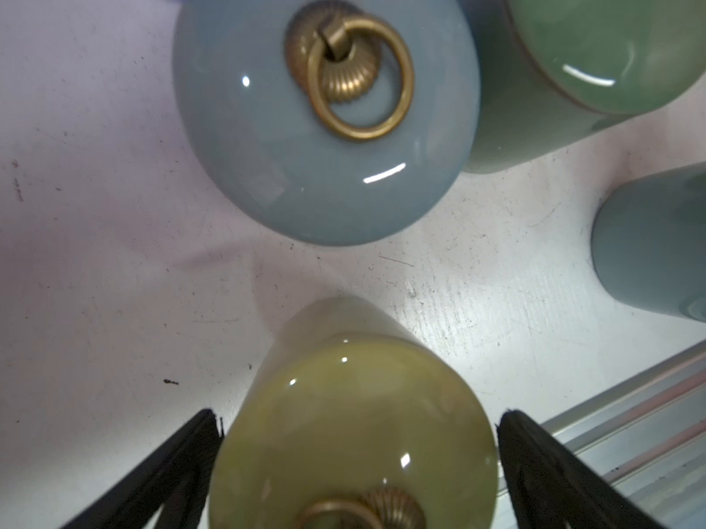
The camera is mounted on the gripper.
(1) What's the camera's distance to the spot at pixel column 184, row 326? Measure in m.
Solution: about 0.154 metres
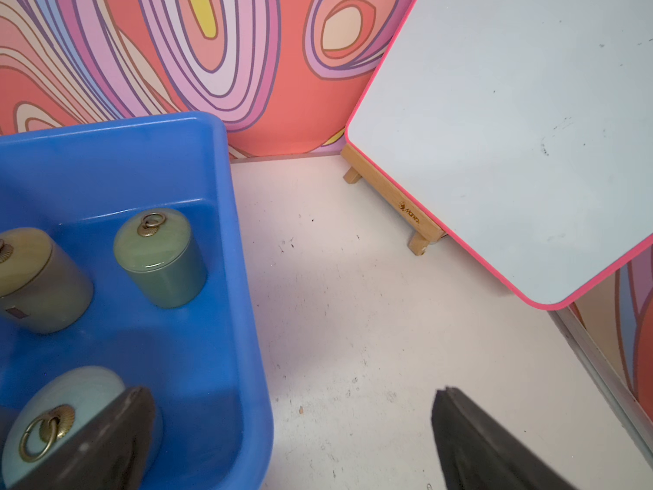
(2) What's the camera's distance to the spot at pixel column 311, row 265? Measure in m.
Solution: about 0.397 metres
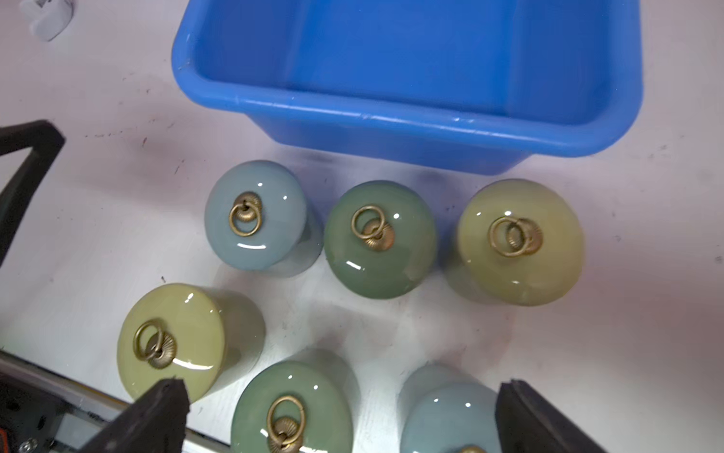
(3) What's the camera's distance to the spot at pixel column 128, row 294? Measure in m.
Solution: about 0.322 metres
